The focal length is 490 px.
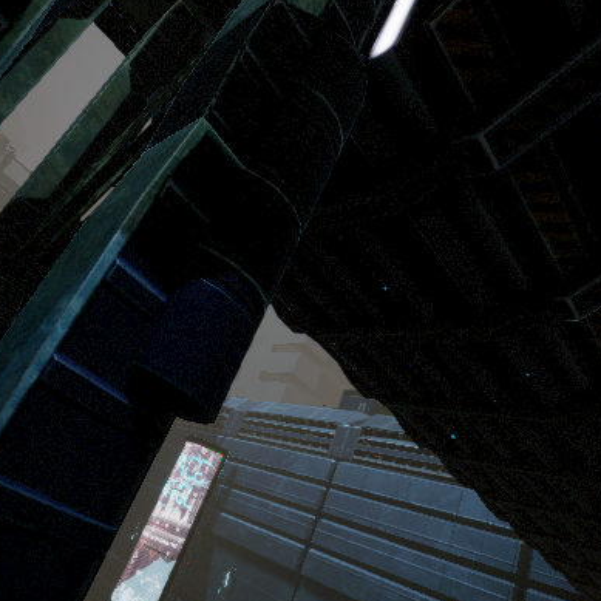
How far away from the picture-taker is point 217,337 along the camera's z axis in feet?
3.95

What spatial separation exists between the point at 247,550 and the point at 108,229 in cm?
1738

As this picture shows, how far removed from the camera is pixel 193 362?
115cm

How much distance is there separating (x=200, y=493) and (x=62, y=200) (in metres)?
18.1

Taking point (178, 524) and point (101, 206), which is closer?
point (101, 206)

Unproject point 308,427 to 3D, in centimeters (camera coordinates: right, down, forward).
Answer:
(20, 476, 1843)

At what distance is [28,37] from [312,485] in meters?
16.5

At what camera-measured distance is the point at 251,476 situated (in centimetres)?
1808

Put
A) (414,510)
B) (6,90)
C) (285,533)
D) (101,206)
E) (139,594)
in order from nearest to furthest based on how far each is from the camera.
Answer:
(101,206), (6,90), (414,510), (285,533), (139,594)

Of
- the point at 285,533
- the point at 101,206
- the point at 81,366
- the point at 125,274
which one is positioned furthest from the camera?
the point at 285,533

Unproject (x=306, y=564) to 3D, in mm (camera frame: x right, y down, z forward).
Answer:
(125, 7910, 14608)

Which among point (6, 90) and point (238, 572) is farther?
point (238, 572)

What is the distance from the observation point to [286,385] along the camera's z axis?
41859 millimetres

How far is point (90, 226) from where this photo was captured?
128 cm

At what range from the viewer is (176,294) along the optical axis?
1.18 metres

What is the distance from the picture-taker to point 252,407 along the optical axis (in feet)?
72.1

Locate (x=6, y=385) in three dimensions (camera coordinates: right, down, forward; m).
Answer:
(-0.58, 0.17, 0.92)

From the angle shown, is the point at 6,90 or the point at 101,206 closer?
the point at 101,206

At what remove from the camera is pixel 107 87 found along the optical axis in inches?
151

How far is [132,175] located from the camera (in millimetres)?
1371

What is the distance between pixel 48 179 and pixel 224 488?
17.1 meters

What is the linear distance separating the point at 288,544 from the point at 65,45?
15.3 m

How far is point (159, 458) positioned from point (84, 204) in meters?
21.1
